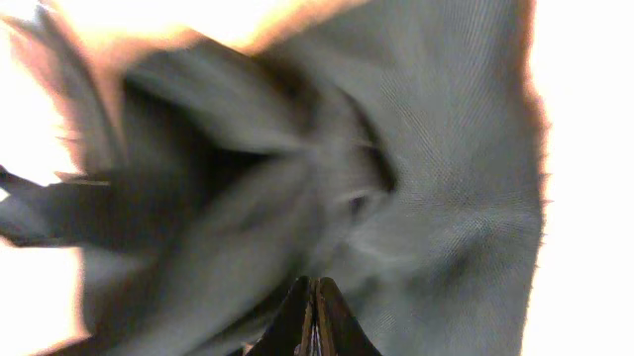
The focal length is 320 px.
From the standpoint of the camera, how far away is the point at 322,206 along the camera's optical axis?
14.8cm

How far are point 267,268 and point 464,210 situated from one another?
9.7cm

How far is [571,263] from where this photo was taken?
105mm

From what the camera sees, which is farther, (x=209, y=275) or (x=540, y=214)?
(x=209, y=275)

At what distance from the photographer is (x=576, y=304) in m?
0.108

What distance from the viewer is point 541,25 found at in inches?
3.49

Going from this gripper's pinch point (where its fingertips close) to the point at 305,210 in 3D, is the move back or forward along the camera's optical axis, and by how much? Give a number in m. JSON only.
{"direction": "forward", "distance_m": 0.058}

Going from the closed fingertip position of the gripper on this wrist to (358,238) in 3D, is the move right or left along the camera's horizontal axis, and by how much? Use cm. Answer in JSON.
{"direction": "right", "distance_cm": 2.0}

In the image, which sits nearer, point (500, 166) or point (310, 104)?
point (500, 166)

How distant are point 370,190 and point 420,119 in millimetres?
36

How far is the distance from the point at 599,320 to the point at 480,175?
0.196ft

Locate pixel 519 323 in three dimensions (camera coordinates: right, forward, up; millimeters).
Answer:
(78, 121, -56)

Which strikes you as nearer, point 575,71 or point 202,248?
point 575,71

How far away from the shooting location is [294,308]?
0.234ft

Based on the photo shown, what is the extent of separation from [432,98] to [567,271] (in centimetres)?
7.3

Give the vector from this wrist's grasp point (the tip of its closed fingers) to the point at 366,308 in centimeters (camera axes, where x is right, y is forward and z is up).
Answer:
(2.5, 5.6, -2.7)

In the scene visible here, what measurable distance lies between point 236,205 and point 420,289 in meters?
0.098

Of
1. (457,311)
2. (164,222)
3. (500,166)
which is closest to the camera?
(500,166)

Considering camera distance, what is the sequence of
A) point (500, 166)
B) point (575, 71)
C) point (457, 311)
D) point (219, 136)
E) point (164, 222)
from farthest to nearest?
point (164, 222), point (219, 136), point (457, 311), point (500, 166), point (575, 71)

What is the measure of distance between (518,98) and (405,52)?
3.9 cm

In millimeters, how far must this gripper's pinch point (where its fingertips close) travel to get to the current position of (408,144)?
66

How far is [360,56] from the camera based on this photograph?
12.3cm

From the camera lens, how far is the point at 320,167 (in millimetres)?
145

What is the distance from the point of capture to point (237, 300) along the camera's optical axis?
0.557ft

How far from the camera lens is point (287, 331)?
61 millimetres

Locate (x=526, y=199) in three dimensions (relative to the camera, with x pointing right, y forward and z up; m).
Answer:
(0.071, 0.107, -0.008)

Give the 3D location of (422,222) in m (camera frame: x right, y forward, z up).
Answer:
(0.044, 0.130, -0.018)
